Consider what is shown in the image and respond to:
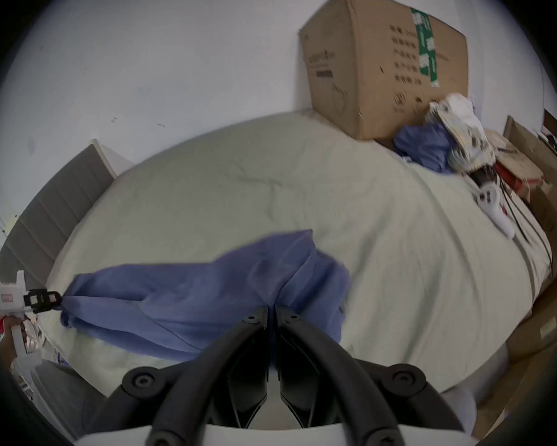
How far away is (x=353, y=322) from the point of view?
162 millimetres

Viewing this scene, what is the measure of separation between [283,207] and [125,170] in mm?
1232

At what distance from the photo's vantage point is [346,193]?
308mm

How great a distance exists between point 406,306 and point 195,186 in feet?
1.591

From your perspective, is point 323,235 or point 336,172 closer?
point 323,235

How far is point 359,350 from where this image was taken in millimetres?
140

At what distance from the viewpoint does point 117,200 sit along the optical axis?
526 millimetres

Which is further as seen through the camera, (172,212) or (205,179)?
(205,179)

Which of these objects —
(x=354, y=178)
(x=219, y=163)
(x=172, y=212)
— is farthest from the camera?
(x=219, y=163)

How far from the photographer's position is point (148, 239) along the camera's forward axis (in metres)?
0.315

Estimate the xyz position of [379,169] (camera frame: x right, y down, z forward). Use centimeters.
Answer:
(22.3, -11.8, 34.8)

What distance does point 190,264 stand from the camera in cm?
24.7

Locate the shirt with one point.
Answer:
[200, 294]

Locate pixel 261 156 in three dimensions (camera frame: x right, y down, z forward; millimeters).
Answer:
(-47, -184, 473)

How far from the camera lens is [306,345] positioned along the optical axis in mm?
64

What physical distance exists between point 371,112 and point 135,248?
70.1 cm

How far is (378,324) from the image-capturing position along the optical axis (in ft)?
0.504

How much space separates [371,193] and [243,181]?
26.7cm
